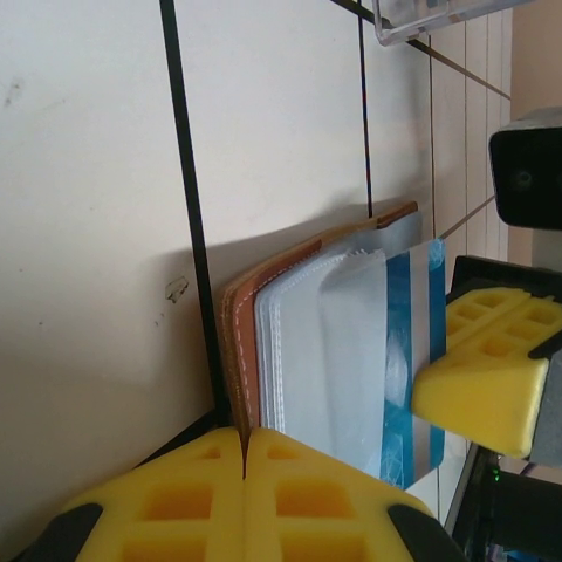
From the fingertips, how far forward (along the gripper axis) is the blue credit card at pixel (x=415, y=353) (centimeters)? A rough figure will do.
5
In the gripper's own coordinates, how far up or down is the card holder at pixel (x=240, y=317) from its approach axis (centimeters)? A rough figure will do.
up: 3
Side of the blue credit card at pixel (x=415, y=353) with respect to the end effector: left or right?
right
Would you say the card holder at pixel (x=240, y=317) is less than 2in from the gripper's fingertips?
yes
